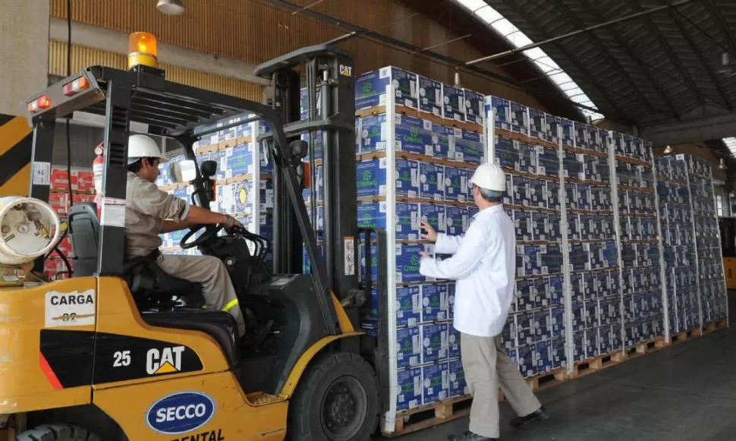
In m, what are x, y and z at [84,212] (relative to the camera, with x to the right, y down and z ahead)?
(-1.52, -0.04, 3.15)

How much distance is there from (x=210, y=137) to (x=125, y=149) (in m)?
3.21

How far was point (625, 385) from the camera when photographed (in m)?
6.53

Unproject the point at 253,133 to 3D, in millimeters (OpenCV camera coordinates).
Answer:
(-1081, -826, 5539)

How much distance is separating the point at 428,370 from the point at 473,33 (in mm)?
15808

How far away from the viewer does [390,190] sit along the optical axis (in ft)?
15.8

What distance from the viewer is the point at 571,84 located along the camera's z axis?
21188 millimetres

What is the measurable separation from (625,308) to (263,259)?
19.4ft

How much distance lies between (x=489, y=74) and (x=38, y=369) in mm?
17152

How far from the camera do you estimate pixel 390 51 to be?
17047 millimetres

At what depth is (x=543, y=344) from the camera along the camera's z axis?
645 cm

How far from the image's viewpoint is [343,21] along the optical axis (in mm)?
13594

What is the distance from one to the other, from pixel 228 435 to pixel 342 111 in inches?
97.8

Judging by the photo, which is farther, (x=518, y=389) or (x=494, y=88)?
(x=494, y=88)

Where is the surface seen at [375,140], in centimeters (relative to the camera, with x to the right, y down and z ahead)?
(6, -68, 492)

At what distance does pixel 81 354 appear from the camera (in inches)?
110

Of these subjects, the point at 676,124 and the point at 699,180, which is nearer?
the point at 699,180

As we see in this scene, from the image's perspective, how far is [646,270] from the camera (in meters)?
8.75

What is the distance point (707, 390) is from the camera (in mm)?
6230

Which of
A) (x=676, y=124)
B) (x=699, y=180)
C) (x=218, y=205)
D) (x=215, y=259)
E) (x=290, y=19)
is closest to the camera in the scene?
(x=215, y=259)

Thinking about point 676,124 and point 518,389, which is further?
point 676,124

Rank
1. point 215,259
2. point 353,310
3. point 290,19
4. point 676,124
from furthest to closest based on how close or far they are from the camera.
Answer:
point 676,124 → point 290,19 → point 353,310 → point 215,259

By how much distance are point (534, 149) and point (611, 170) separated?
2157mm
